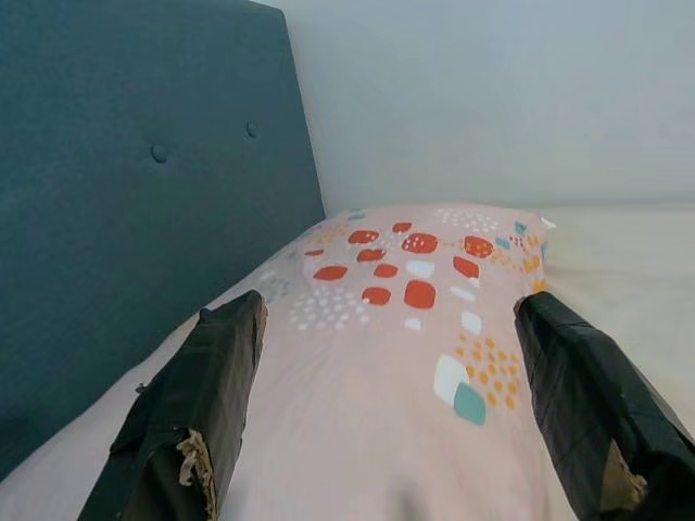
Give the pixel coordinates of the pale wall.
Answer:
(488,98)

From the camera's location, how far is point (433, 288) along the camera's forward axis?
35.9 centimetres

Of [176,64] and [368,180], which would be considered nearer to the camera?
[176,64]

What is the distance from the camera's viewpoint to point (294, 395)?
27.4 cm

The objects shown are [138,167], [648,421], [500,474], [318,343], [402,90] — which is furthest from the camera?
[402,90]

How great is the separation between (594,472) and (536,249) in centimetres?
48.0

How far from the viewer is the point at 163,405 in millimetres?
68

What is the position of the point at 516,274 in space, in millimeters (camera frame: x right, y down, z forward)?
(164, 20, 430)

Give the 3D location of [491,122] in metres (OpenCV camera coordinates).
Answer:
(0.266, -0.244, 0.817)

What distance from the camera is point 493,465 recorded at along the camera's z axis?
0.243 m

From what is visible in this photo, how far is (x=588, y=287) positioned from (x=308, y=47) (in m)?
0.648

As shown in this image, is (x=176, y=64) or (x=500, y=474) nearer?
(x=500, y=474)

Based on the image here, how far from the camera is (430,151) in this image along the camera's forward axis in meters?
0.860

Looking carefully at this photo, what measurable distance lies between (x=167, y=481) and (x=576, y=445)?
0.225 ft

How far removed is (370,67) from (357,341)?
0.669 metres

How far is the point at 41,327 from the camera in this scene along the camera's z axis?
403mm

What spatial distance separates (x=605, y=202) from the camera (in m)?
0.828

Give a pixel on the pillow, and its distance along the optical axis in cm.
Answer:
(412,326), 30.8 cm

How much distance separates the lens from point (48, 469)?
256 mm
